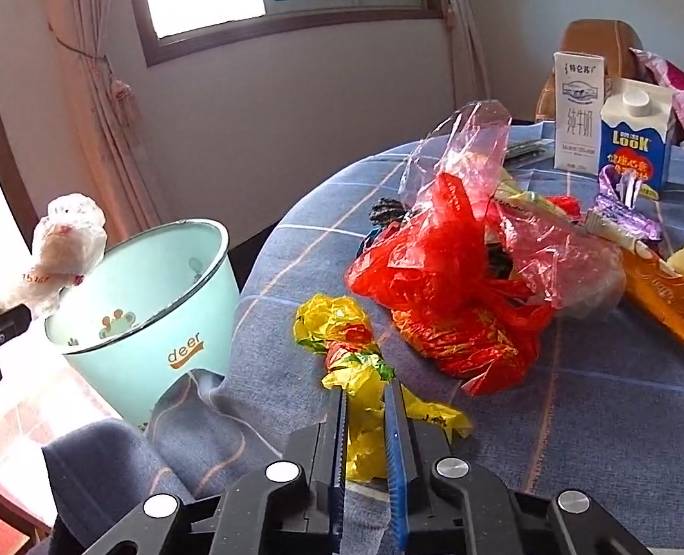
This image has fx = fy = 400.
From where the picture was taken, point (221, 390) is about 200 millimeters away.
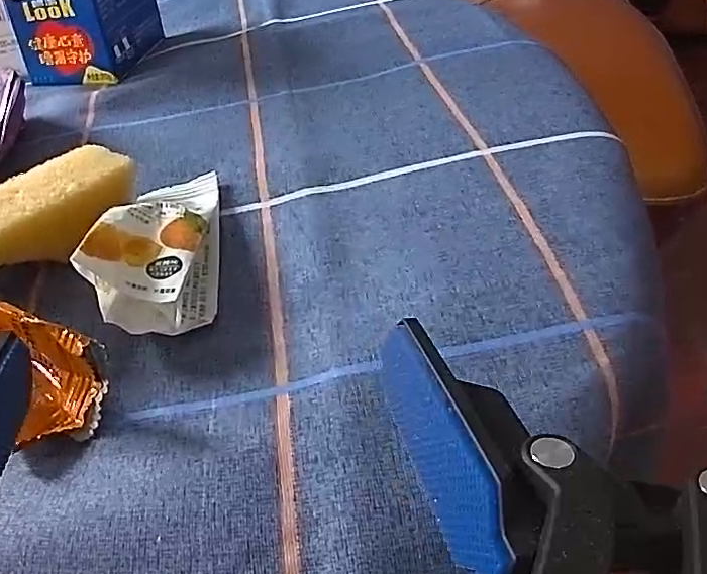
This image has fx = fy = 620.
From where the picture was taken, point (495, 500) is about 78 millimeters away.
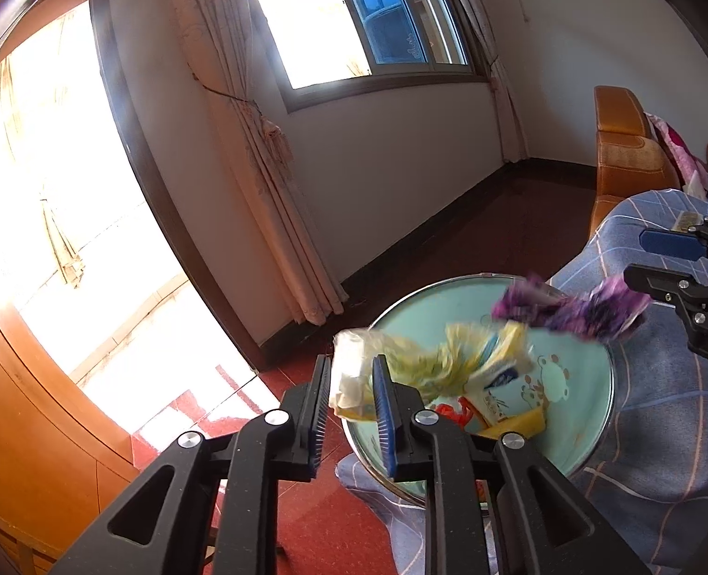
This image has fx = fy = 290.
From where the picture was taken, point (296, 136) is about 938 millimeters away.
